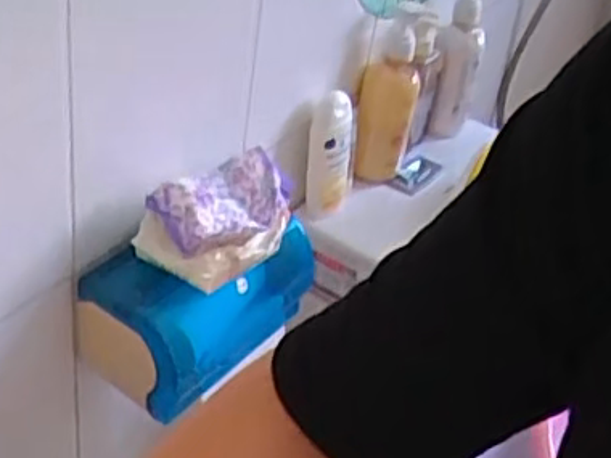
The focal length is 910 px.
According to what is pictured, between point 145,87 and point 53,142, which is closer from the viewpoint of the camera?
point 53,142

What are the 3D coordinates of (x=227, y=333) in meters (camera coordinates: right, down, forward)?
(-0.083, 0.111, 0.966)

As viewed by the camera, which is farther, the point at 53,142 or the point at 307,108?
the point at 307,108

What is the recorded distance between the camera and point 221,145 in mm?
1208

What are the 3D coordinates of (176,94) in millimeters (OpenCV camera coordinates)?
(-154, -160, 1075)

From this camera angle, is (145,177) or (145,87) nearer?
(145,87)

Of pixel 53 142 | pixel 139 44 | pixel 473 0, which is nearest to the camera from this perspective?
pixel 53 142

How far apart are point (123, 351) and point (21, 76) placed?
274mm

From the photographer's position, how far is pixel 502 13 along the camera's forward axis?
147.7 centimetres

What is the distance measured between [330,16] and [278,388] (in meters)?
0.803

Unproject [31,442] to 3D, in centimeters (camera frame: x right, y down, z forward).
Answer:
(-30.1, 23.5, 98.0)

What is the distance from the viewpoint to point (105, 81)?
988 millimetres

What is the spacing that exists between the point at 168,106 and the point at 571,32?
0.928 meters

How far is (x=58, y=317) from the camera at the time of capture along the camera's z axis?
34.50 inches

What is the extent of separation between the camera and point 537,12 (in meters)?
1.589

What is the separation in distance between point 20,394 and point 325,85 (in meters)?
0.586

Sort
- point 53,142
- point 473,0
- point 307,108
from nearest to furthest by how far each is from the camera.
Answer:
1. point 53,142
2. point 307,108
3. point 473,0

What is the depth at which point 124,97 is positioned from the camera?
3.376ft

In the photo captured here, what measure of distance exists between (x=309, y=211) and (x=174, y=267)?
1.110ft

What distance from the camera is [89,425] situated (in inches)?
39.86

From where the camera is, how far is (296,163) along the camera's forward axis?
1.109m

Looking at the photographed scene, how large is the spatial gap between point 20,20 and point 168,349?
334mm

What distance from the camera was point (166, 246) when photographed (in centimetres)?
84.1
